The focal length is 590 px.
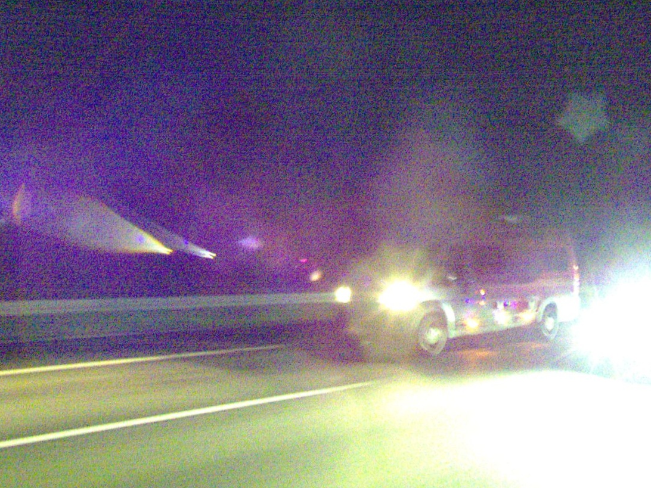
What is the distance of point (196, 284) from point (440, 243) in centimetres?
978

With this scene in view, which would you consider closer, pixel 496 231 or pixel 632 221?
pixel 496 231

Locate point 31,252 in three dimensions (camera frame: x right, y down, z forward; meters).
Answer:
(-8.00, 0.24, 16.09)

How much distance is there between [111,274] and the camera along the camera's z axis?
19142 millimetres

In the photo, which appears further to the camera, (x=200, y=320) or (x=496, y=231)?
(x=200, y=320)

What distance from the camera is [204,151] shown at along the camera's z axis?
2282 cm

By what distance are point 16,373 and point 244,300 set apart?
29.2 ft

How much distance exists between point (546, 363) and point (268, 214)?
48.7 ft

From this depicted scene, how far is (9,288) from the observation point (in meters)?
15.8

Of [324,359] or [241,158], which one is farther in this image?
[241,158]

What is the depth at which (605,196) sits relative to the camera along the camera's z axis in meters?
50.4

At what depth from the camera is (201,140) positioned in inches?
969

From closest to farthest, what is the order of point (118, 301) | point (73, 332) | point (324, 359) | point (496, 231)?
point (324, 359) < point (496, 231) < point (73, 332) < point (118, 301)

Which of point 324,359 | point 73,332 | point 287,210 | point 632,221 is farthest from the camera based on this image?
point 632,221

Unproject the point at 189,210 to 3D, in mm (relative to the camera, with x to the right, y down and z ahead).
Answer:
(-5197, -1212, 22655)

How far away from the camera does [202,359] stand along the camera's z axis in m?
9.88

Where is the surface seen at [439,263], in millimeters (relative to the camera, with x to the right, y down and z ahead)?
(2086, 356, 10901)

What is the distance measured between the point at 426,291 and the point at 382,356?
1.40m

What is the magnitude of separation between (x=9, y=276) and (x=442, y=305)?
41.9 feet

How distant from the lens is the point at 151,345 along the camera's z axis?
38.0 feet

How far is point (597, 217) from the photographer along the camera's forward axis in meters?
49.9

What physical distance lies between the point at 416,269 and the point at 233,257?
8754 mm

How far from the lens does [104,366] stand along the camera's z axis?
9088 mm
